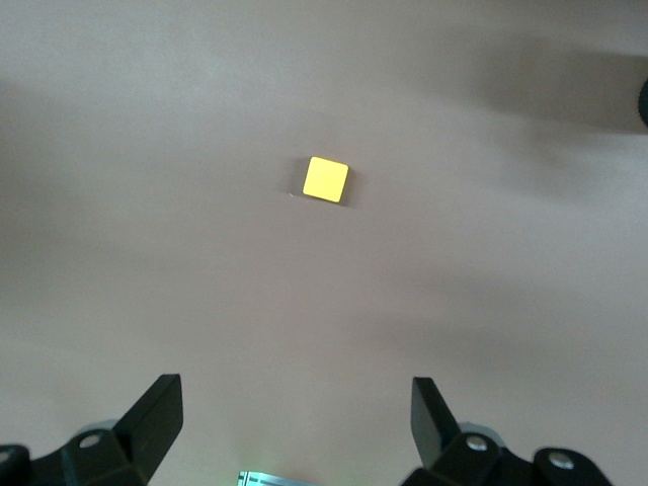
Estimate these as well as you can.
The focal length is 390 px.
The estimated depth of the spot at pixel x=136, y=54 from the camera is 53.2 centimeters.
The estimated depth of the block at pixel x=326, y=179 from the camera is 51.2 centimeters.
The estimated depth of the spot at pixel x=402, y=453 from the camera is 64.8 centimeters.
